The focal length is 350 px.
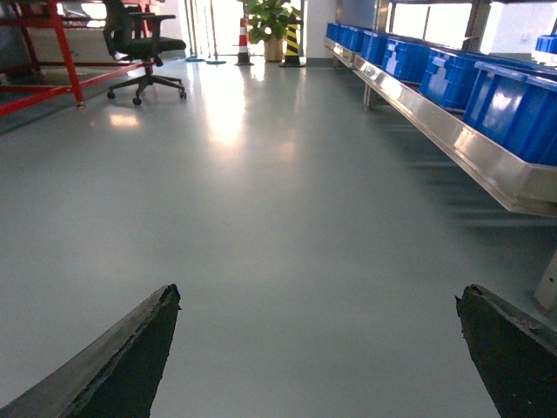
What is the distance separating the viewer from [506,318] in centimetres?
8.3

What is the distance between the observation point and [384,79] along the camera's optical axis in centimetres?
167.1

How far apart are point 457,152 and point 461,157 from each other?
0.027m

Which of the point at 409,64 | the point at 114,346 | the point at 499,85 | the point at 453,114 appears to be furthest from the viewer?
the point at 409,64

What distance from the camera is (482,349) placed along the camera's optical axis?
89mm

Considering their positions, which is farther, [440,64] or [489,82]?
[440,64]

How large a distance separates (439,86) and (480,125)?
0.350m

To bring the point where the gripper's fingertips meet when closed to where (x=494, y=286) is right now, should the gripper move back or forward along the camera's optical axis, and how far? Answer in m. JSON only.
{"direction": "forward", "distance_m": 0.842}

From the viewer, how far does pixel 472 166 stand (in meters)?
0.899

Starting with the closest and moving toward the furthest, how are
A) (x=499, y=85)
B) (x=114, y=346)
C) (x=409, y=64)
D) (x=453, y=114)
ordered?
(x=114, y=346) < (x=499, y=85) < (x=453, y=114) < (x=409, y=64)

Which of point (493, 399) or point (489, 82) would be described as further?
point (489, 82)

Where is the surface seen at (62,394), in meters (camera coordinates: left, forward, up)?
(0.040, 0.062, -0.032)

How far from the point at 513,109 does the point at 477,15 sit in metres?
1.893

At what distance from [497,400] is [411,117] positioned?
1368 mm

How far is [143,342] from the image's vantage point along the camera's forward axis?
79mm

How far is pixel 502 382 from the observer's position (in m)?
0.082

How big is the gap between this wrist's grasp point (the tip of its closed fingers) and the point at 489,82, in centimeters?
102.9

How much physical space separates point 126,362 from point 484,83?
1.094 metres

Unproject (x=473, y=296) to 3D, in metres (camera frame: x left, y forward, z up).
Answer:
(-0.052, 0.094, -0.022)

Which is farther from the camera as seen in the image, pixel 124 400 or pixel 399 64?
pixel 399 64

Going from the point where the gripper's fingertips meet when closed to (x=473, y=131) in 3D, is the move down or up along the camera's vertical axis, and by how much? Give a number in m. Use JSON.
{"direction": "up", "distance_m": 0.244}

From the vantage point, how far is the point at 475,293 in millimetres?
94

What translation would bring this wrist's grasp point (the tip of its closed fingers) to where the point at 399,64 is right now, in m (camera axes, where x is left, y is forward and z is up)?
(-0.504, 1.430, 0.697)

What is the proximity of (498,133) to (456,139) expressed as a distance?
0.138 metres

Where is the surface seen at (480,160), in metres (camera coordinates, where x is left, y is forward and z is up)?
(-0.491, 0.861, 0.137)

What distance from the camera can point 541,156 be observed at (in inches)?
28.93

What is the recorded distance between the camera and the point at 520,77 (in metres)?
0.768
